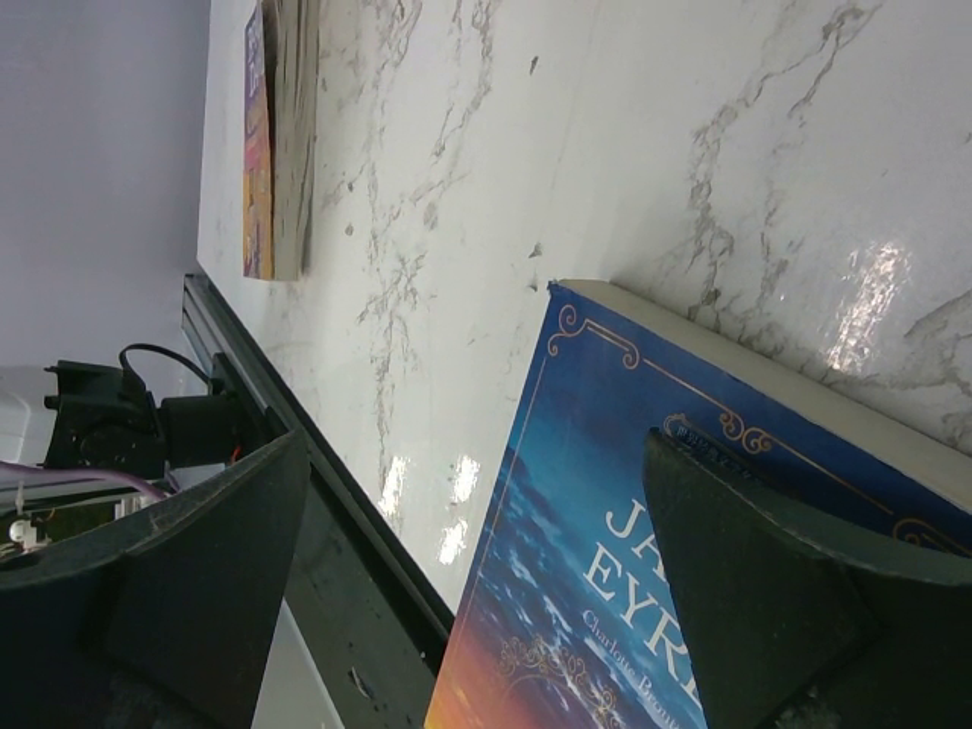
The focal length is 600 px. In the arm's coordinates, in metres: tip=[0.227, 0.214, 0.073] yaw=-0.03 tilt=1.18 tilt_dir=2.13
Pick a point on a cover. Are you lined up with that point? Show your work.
Cover: at (565, 634)
Spot straight below the gripper: (582, 437)
Offset right in the image ≈ -0.010 m
Offset up in the image ≈ -0.061 m
Image right, in the arm's axes = (cos(yaw), sin(yaw)) = (cos(-0.03), sin(-0.03)) = (1.000, -0.030)
Image up, in the arm's axes = (-sin(yaw), cos(yaw)) = (0.030, 1.000)
Move = offset right × image right + offset up × image up = -0.010 × (1.000, -0.030) + (-0.061) × (0.030, 1.000) = (-0.012, -0.061) m
Target = tip + move = (0.227, 0.214) + (-0.012, -0.061) = (0.215, 0.153) m
Distance to move = √((-0.012)² + (-0.061)²) = 0.062 m
Lined up (within 0.02 m)? 0.062 ≥ 0.02, so no
